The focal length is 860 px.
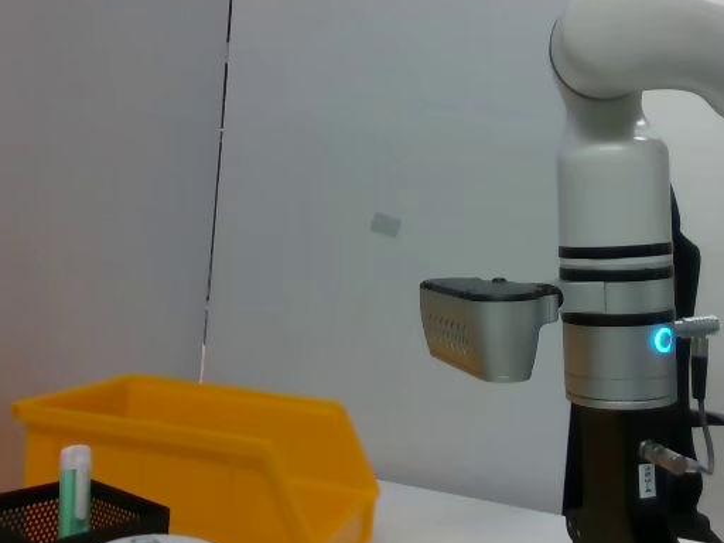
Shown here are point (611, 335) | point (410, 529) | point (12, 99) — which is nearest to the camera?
point (611, 335)

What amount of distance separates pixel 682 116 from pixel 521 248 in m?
1.877

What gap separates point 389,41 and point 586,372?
51.3cm

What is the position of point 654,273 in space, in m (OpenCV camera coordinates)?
(0.161, 0.001, 0.478)

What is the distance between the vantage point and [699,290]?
2.517 m

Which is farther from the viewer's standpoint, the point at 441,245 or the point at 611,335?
the point at 441,245

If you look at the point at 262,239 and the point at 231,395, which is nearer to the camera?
the point at 231,395

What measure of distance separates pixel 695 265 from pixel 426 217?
1.143 m

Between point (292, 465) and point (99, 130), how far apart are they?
322mm

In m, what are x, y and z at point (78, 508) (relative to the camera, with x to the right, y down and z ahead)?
(-0.141, 0.118, 0.435)

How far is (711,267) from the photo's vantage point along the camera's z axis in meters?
2.506

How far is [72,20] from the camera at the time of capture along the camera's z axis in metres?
0.681

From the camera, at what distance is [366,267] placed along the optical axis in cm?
90.8

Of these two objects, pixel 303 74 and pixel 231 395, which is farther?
pixel 303 74

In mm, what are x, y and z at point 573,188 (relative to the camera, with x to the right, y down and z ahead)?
(120, -47, 491)

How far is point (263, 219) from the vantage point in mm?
941

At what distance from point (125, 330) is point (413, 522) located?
12.27 inches

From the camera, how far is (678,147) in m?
2.527

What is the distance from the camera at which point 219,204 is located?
0.954 meters

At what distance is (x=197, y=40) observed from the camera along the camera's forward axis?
0.885 m

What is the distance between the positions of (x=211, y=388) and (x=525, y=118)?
419mm

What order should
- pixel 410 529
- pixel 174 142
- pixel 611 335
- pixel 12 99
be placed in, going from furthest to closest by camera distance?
pixel 174 142 → pixel 410 529 → pixel 12 99 → pixel 611 335

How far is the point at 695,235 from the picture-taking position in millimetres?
2518
